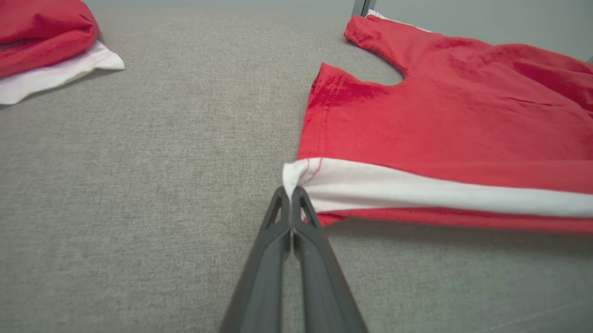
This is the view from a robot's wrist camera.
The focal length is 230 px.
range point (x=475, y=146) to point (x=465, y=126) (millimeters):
22
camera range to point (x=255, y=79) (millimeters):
192
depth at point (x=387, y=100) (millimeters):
186
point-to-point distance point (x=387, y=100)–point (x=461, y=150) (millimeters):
68
